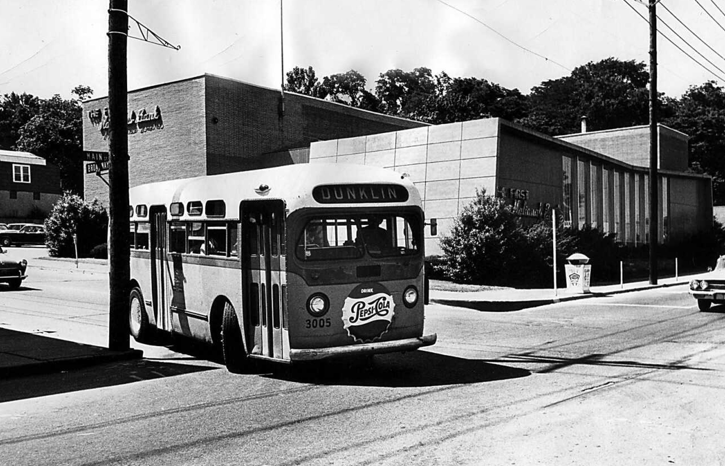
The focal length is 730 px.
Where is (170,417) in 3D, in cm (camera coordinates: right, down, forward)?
(-203, 195, 769)

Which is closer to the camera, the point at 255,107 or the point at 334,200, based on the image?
the point at 334,200

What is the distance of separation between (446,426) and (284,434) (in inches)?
62.0

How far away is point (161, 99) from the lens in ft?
131

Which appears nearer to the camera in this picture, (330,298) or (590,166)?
(330,298)

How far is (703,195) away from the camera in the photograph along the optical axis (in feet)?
175

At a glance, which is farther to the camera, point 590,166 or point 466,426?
point 590,166

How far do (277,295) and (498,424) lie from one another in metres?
3.52

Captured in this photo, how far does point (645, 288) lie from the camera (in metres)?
27.6

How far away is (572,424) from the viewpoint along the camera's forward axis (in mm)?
7276

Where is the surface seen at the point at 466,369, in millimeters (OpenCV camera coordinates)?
(1478, 1954, 10551)

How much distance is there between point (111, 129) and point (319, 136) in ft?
109

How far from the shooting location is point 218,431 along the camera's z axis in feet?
23.1

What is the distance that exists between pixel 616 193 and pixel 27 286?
30994 millimetres

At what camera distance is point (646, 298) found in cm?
2334

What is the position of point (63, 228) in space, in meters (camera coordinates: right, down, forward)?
(-15.96, -0.25, 38.61)

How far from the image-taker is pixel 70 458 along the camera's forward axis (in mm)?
6195

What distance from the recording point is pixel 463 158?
2984 cm

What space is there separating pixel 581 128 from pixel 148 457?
71946mm

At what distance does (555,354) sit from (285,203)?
5.30m

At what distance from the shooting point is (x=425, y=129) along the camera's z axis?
30822 millimetres

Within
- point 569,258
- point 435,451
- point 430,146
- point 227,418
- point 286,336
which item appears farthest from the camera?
point 430,146

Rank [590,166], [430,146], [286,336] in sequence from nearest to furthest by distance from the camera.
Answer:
[286,336] → [430,146] → [590,166]
